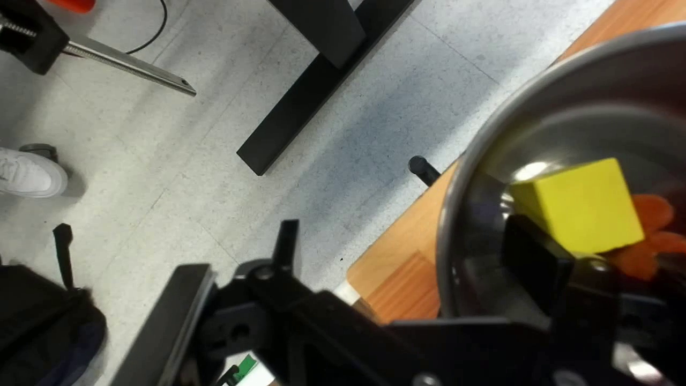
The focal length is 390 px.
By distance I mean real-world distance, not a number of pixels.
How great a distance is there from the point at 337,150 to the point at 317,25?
10.55 inches

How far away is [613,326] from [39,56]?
237 mm

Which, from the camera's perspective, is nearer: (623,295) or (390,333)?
(390,333)

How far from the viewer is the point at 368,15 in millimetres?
705

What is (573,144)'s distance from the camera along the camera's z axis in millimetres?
152

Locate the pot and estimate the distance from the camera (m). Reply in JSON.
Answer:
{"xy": [568, 128], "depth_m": 0.150}

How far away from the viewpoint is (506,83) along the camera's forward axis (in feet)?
2.174

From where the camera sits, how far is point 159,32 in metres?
0.857

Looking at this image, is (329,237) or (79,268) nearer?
(329,237)

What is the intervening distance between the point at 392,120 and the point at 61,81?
0.798 m

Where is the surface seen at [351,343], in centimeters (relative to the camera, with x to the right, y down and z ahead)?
(0.2, 3.1, 8.1)

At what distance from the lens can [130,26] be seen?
34.56 inches

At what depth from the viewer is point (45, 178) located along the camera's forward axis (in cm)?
82.7

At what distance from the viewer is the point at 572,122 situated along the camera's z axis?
14.9cm

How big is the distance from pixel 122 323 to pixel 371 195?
65.6 centimetres

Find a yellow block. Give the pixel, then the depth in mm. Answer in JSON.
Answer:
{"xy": [590, 207], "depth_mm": 127}

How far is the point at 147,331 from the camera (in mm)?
90

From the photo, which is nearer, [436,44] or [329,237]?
[436,44]

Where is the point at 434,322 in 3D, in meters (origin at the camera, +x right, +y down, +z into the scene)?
(0.023, 0.032, 0.098)
